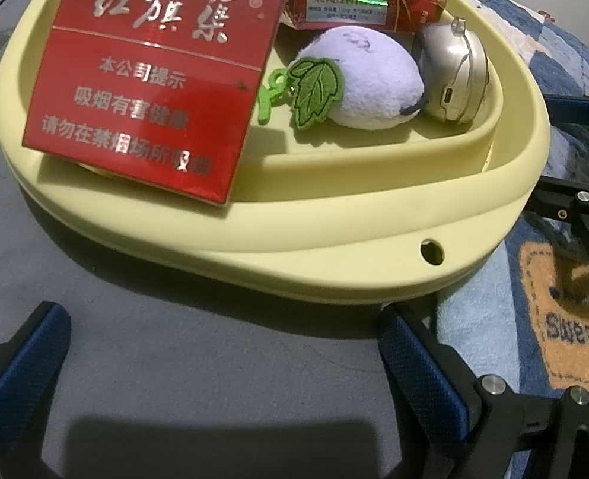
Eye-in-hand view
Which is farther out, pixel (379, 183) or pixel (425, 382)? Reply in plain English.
It would be pixel (379, 183).
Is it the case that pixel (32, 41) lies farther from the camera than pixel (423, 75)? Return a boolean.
False
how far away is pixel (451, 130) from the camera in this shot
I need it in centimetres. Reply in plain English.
Roughly 16.2cm from the viewpoint.
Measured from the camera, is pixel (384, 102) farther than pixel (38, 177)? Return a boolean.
True
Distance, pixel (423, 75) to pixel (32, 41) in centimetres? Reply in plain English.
My estimate is 17.3cm.
